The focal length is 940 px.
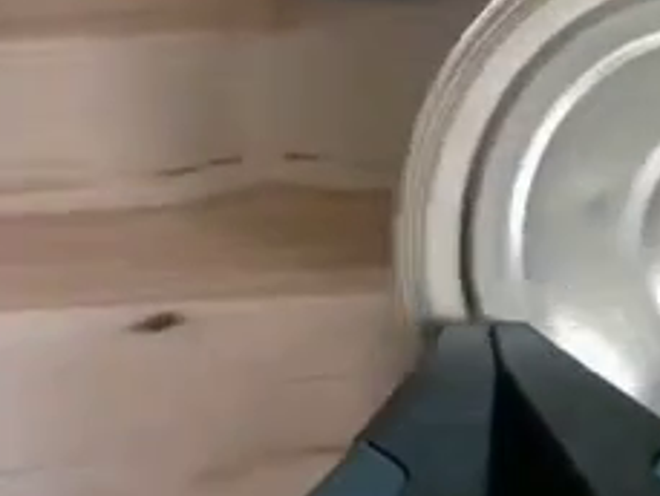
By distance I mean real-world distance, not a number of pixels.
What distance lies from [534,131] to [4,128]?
90mm

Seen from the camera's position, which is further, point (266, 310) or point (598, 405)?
point (266, 310)

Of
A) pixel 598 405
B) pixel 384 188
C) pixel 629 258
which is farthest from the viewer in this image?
pixel 384 188

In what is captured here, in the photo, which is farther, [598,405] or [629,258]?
[629,258]

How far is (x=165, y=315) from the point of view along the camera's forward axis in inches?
6.19

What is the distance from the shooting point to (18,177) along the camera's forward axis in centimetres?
15.8

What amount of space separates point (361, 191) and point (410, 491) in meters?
0.094

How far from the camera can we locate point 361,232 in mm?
157

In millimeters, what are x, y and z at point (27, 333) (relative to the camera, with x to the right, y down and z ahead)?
(-49, 14, 157)

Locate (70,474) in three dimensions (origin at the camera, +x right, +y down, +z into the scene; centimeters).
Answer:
(-4.1, 3.6, 15.7)

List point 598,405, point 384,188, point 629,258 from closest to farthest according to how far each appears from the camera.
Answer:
1. point 598,405
2. point 629,258
3. point 384,188

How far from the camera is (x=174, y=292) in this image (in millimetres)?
157

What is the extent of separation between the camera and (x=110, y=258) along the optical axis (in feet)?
0.517

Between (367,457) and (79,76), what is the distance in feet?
0.349

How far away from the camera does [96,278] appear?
157mm

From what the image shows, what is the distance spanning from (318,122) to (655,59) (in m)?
0.060

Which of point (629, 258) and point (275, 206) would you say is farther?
point (275, 206)

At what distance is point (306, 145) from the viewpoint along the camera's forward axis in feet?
0.517

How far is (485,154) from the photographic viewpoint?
11.7cm

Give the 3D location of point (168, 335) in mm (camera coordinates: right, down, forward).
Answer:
(-26, 14, 157)

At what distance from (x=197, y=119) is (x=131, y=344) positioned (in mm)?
39

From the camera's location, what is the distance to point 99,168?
158mm
